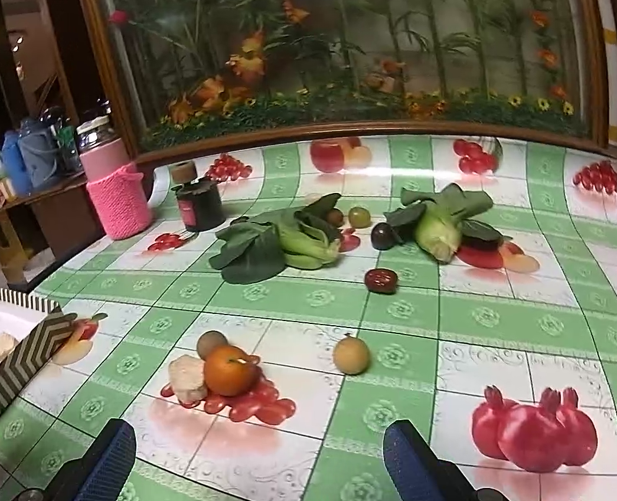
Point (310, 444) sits 6.9 inches from the camera.
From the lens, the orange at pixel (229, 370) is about 7.9 inches away.
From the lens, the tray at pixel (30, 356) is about 9.5 inches away.
